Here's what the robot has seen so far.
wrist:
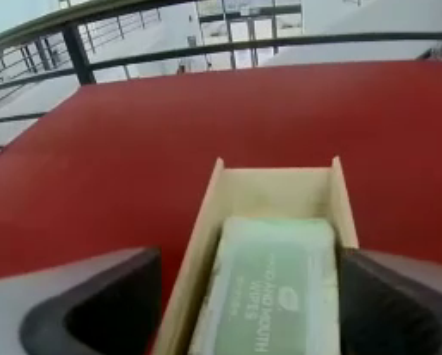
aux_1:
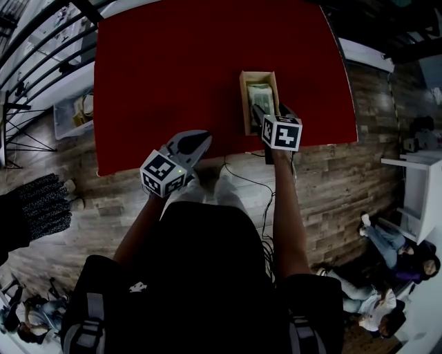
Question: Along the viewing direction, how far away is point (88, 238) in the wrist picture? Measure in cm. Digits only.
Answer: 32.8

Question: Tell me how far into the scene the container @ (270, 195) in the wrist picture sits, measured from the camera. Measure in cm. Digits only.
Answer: 27.0

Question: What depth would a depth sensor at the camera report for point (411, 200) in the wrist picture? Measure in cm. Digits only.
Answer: 27.6

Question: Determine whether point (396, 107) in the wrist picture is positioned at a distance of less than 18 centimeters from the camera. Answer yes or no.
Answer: No.

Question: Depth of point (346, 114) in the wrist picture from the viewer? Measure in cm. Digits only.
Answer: 44.3

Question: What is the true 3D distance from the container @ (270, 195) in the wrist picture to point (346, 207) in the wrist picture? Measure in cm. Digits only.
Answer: 9.4

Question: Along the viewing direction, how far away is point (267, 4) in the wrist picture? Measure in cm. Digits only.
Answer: 655.4

